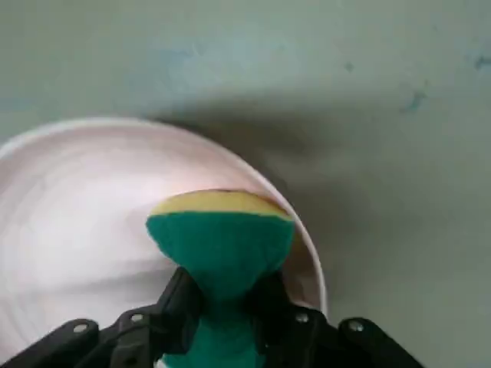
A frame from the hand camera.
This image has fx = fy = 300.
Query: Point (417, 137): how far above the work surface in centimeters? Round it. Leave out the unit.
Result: 0
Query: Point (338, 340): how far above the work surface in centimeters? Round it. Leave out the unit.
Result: 7
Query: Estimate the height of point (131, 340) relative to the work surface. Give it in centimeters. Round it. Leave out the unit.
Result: 8
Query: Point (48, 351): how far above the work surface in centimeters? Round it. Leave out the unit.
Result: 9
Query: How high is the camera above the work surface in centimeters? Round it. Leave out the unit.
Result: 15
